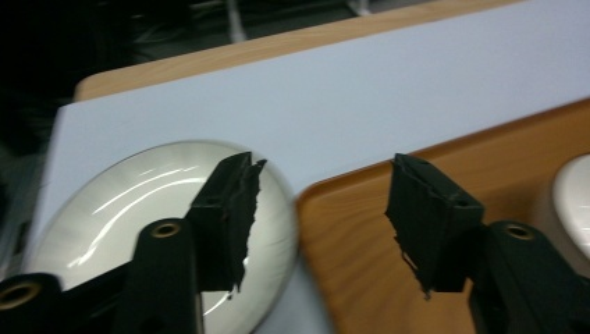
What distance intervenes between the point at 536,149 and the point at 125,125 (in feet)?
1.363

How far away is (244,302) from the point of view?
0.651ft

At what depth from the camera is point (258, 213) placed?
0.794 ft

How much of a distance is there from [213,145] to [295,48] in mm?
251

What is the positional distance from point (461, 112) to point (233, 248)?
323mm

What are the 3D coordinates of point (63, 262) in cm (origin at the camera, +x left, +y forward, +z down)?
(16.3, 21.0, 6.7)

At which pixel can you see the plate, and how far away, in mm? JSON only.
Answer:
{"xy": [118, 209], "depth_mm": 245}

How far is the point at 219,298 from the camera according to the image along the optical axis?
205 millimetres

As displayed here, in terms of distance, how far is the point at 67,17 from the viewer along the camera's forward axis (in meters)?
1.065

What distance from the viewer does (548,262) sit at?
6.0 cm

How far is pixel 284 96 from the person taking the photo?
0.350m

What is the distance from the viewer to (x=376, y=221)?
9.44 inches

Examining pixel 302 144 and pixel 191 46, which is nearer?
pixel 302 144

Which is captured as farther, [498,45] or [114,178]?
[498,45]

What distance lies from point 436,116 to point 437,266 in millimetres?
280

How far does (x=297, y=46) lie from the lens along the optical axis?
1.477ft

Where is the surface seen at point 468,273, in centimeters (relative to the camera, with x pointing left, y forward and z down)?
(-4.4, 7.7, 2.7)

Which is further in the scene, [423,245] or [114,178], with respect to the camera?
[114,178]
